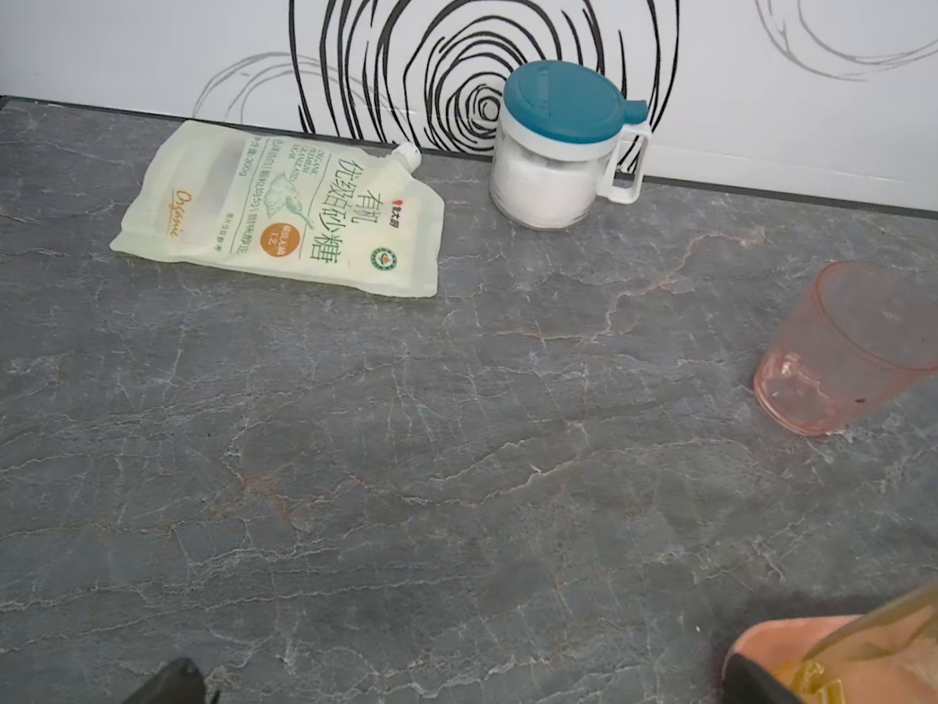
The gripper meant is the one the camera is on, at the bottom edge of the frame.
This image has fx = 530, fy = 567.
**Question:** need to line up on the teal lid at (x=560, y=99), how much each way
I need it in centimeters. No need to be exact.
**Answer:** Roughly 7 centimetres to the right and 9 centimetres up.

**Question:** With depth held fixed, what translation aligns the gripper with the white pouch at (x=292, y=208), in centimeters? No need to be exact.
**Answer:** Shift it 11 centimetres to the left and 2 centimetres up.

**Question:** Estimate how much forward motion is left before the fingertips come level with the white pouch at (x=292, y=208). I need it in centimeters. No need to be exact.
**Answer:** About 32 centimetres along the axis.

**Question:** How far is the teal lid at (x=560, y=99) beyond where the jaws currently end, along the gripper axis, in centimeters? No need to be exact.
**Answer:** Around 33 centimetres forward.

